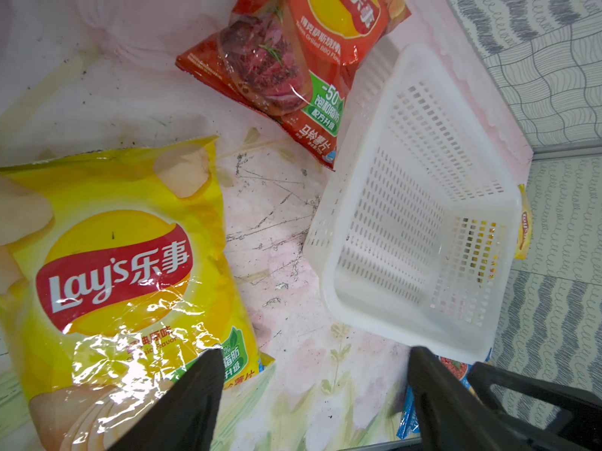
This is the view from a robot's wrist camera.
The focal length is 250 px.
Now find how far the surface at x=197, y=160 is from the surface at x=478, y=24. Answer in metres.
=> 0.595 metres.
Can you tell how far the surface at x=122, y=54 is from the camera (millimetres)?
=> 210 millimetres.
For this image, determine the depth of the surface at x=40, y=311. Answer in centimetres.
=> 15.2 centimetres.
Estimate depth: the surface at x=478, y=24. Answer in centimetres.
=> 46.6 centimetres.
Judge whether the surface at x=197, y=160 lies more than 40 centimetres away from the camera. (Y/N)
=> N.
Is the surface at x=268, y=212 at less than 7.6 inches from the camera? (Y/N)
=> N.
